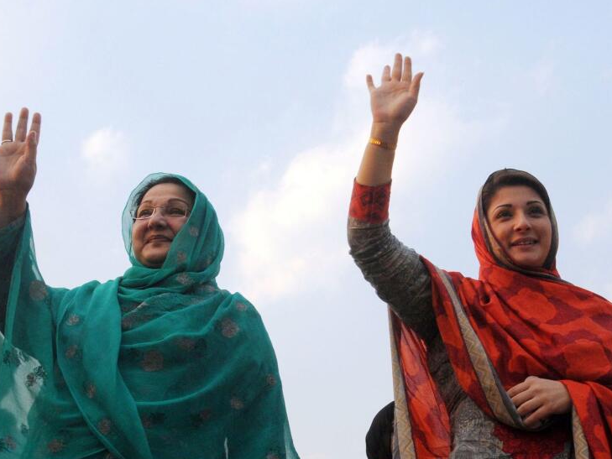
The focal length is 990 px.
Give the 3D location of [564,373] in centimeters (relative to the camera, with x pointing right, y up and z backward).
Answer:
(95, -53, -365)

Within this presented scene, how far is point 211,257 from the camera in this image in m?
4.27

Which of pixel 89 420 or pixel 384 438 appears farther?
pixel 384 438

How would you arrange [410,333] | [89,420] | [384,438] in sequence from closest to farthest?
[89,420]
[410,333]
[384,438]

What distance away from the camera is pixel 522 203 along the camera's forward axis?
13.6ft

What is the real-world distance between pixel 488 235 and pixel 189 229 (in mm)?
1248

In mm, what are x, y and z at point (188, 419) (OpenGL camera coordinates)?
(-423, -687, -3577)

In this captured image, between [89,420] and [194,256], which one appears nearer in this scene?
[89,420]

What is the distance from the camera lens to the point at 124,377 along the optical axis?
3.58 meters

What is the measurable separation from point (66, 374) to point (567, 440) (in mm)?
1807

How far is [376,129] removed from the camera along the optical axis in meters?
3.80

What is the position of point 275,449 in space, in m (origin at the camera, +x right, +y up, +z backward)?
(-0.11, -0.82, -3.72)

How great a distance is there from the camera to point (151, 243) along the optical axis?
13.6 ft

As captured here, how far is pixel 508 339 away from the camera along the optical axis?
3.72 meters

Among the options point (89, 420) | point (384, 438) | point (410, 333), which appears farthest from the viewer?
point (384, 438)

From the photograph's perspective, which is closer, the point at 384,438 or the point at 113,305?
the point at 113,305

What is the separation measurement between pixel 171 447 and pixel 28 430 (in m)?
0.50

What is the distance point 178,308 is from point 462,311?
3.61ft

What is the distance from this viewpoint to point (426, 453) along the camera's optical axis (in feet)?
12.2

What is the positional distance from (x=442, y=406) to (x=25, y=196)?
1730 millimetres

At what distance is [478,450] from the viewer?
3.53m

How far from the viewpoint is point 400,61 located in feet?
13.3

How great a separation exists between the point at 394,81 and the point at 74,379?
1683 mm
